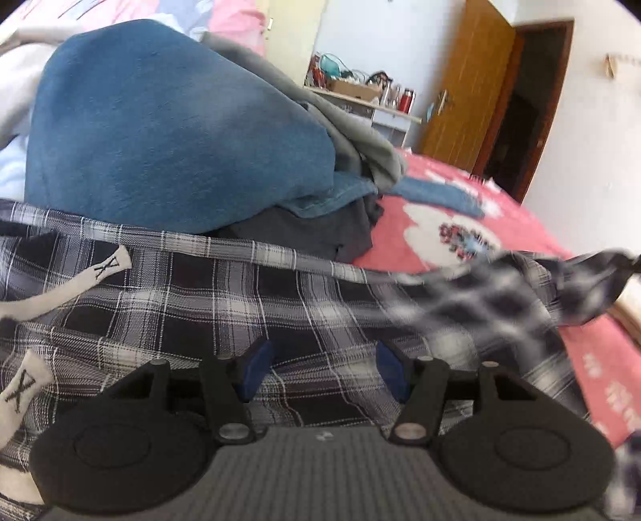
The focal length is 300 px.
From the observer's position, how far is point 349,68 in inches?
75.20

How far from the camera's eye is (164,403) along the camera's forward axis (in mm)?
67

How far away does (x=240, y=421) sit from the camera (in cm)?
6.4

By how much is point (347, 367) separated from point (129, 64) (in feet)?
0.826

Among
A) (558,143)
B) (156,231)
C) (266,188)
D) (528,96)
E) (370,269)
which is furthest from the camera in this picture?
(528,96)

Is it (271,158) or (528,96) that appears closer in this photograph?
(271,158)

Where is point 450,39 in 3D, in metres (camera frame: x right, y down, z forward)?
(1.050, -1.927, 1.717)

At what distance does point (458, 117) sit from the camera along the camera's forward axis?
74.47 inches

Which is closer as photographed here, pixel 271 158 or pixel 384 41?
pixel 271 158

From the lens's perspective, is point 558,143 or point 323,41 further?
point 323,41

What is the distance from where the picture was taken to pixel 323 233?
0.271 m

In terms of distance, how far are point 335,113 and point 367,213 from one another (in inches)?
4.96

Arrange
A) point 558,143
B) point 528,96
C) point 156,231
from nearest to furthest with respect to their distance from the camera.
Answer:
1. point 156,231
2. point 558,143
3. point 528,96

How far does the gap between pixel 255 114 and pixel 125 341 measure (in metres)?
0.167

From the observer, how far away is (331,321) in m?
0.200

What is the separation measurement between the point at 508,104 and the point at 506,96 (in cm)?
7.5

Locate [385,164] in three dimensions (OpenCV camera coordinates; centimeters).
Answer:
(8.2, -14.4, 36.6)

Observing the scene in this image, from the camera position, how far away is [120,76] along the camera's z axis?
0.138m

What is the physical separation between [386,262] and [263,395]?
0.648ft

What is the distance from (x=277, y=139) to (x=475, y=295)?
22.3cm

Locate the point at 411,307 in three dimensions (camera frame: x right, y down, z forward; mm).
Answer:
(71, 26, 232)

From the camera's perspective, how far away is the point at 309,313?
7.92 inches

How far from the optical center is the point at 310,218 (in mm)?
273
